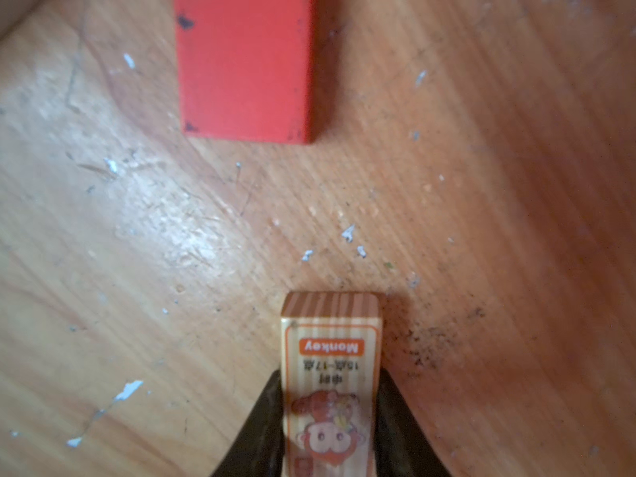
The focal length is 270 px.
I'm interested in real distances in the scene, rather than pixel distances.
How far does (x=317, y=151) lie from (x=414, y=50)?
3.6cm

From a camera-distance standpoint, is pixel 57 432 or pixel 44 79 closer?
pixel 44 79

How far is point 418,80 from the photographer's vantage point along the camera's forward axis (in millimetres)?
72

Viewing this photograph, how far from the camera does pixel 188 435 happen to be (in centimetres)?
10.7

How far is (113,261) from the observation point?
90mm

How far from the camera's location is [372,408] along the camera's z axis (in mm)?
82

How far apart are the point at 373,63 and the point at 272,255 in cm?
6.0

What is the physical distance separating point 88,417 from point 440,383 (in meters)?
0.13

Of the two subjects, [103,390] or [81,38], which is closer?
[81,38]

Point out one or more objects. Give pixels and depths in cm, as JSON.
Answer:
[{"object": "printed wood block", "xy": [330, 350], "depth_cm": 7.8}, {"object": "red block", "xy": [245, 70], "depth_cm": 6.1}]

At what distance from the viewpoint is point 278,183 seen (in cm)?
8.1

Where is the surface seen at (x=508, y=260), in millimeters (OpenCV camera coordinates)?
(63, 7, 85)

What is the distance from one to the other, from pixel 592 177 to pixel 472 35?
55 millimetres

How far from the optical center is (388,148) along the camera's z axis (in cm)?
7.7

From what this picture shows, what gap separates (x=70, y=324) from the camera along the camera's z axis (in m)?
0.10

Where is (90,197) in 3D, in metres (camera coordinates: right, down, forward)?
(-0.069, -0.012, 0.084)

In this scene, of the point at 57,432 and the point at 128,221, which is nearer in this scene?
the point at 128,221

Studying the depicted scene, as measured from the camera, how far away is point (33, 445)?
111mm
